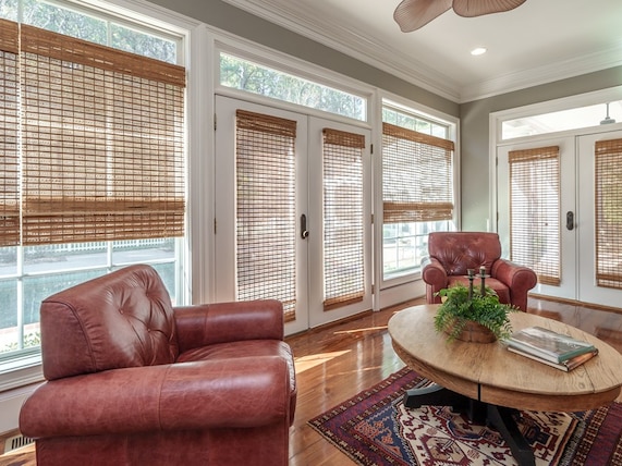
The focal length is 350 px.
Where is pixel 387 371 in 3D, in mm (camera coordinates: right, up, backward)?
(518, -941, -2337)

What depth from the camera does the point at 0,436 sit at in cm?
181

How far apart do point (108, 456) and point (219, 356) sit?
0.55m

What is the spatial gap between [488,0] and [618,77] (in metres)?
2.92

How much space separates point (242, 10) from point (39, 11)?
1273 mm

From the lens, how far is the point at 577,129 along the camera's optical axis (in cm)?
384

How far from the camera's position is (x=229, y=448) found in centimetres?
108

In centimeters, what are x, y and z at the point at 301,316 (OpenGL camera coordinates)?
(-8, -74, -310)

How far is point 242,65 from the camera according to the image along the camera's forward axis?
2.71 m

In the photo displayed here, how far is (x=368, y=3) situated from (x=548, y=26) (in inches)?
68.9

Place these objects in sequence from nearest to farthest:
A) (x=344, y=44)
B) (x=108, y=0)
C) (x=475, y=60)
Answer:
(x=108, y=0)
(x=344, y=44)
(x=475, y=60)

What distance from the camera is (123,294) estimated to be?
56.1 inches

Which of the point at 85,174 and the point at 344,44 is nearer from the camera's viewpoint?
the point at 85,174

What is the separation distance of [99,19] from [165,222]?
1.27 meters

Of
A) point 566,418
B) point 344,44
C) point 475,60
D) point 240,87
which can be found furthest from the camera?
point 475,60

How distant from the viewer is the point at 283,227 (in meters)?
2.95

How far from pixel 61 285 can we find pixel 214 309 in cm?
97

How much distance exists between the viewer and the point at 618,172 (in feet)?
11.7

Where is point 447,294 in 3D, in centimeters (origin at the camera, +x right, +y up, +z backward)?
(69, -31, -173)

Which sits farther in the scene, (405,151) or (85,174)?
(405,151)

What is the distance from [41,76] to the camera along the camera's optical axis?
6.21 feet

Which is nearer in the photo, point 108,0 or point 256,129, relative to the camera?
point 108,0

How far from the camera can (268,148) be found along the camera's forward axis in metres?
2.82
